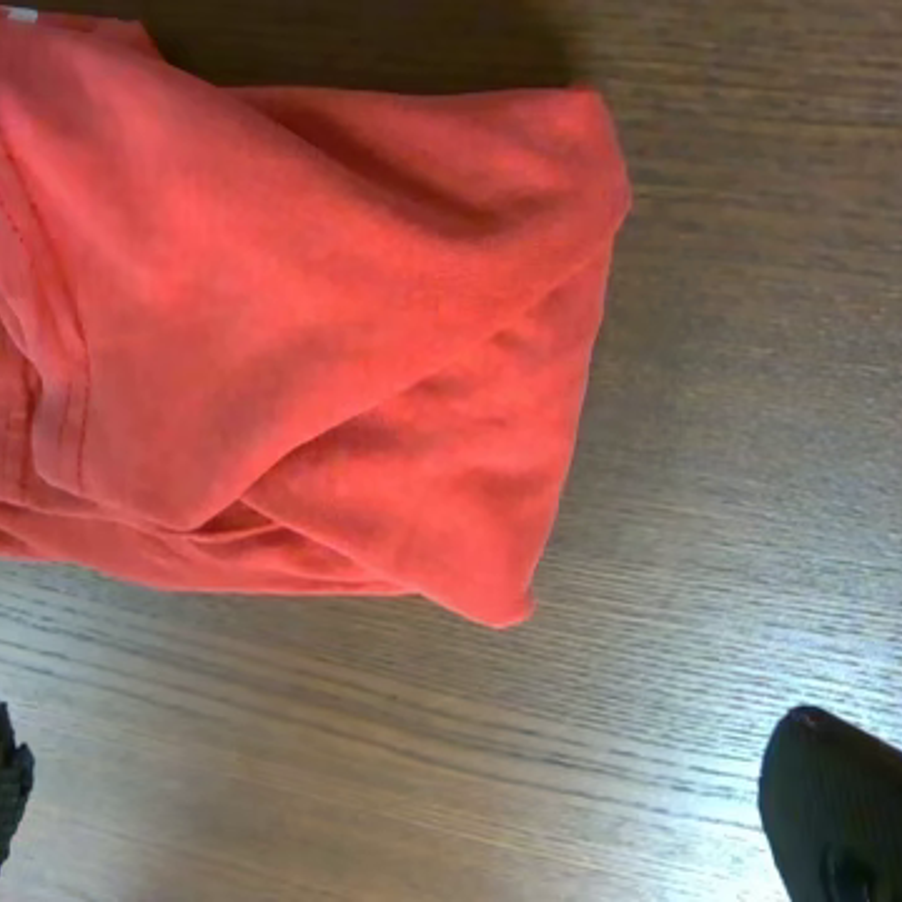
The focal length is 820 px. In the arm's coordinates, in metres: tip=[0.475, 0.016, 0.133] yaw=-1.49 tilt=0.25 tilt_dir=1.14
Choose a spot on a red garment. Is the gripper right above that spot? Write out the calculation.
Red garment: pixel (61, 304)
Spot straight below the gripper: (488, 467)
Gap right in the picture: about -0.101 m
Gap up in the picture: about 0.036 m
Picture right, in the arm's axes = (cos(yaw), sin(yaw)) = (cos(-1.49), sin(-1.49)) = (0.081, -0.997)
Picture up, in the arm's axes = (-sin(yaw), cos(yaw)) = (0.997, 0.081)
Move = gap right * picture right + gap up * picture up = -0.101 * (0.081, -0.997) + 0.036 * (0.997, 0.081) = (0.028, 0.104) m
Goal = tip + move = (0.475, 0.016) + (0.028, 0.104) = (0.503, 0.120) m
Length of the move = sqrt(0.028^2 + 0.104^2) = 0.108 m
Lined up (within 0.02 m)? 0.108 >= 0.02, so no
